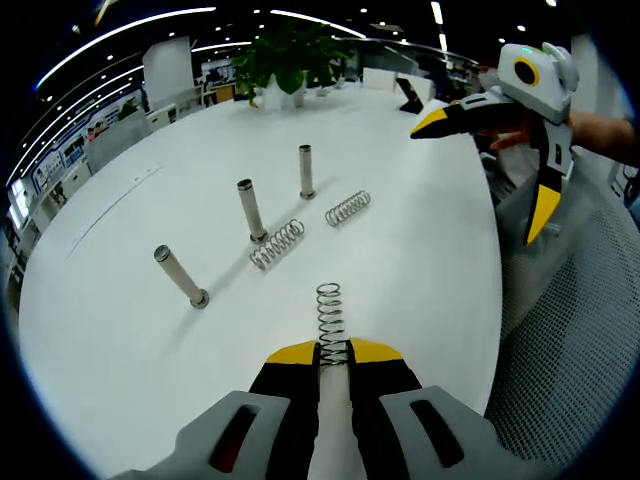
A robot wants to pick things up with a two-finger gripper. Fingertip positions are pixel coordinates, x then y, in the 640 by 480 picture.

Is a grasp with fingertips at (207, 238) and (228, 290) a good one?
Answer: No

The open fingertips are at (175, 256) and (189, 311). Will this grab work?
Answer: Yes

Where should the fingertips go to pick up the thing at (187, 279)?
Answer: [[155, 306], [213, 253]]

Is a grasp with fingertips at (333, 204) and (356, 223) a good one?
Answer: Yes

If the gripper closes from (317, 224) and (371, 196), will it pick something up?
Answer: Yes

